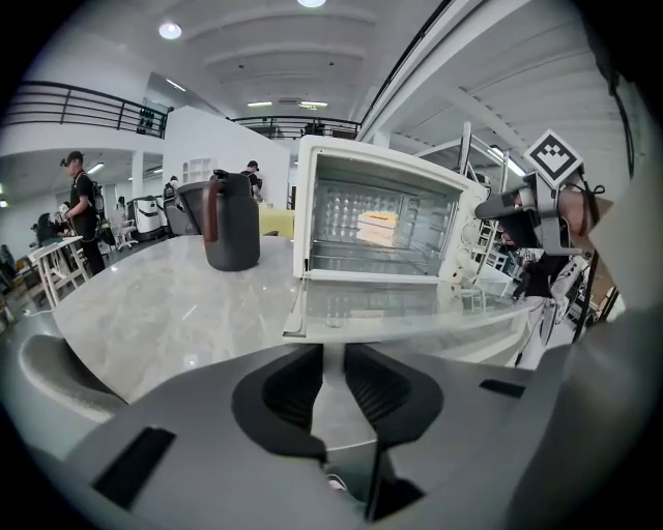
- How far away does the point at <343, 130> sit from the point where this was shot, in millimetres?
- 4125 millimetres
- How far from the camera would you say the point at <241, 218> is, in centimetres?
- 30.0 centimetres
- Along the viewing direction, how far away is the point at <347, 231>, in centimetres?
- 51.5 centimetres
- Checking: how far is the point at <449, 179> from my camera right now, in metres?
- 0.244 metres
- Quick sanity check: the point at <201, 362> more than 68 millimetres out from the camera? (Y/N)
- Y
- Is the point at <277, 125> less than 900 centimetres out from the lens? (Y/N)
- Y
